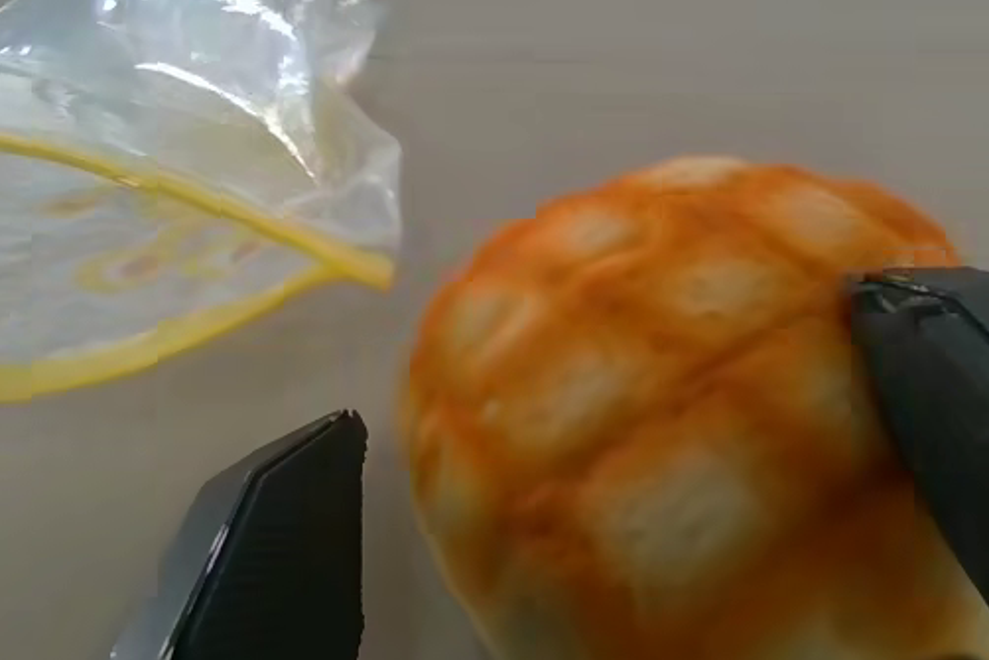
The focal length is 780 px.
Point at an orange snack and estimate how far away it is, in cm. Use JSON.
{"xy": [672, 430], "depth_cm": 8.6}
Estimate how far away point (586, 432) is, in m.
0.087
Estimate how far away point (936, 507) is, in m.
0.079
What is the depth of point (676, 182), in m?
0.111
